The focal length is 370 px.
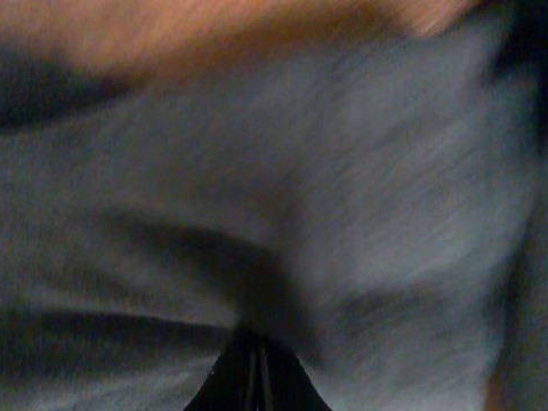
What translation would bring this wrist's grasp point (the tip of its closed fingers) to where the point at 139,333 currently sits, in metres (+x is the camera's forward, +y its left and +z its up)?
(0.011, 0.034, -0.003)

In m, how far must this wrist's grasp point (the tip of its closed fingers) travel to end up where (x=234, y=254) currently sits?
0.023

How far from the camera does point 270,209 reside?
0.098m

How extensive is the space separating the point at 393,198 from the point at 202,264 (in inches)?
2.14

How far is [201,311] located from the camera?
103 millimetres

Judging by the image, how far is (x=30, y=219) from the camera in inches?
3.95

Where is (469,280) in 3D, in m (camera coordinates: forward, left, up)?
(0.104, -0.054, -0.021)

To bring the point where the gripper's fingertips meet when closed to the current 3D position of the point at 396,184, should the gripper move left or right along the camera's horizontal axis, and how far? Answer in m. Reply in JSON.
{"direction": "right", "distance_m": 0.036}

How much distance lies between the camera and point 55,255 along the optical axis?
103 mm

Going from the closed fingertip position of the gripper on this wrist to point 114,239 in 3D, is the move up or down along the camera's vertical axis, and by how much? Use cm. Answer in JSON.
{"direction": "up", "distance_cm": 2.5}

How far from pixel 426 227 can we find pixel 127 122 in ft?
0.274

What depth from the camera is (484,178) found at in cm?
10.0

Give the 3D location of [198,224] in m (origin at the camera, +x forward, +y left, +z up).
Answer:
(0.100, 0.021, -0.005)

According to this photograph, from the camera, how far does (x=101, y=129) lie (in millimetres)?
95

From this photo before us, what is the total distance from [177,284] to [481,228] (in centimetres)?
8.4

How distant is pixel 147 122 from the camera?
0.309 feet

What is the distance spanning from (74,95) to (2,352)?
0.264ft

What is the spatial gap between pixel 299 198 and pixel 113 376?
0.076 metres

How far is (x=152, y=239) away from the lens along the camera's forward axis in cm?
10.1

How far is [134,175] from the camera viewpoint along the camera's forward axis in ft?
0.319

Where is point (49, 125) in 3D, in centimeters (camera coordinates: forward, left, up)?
(9.5, 6.0, 2.1)
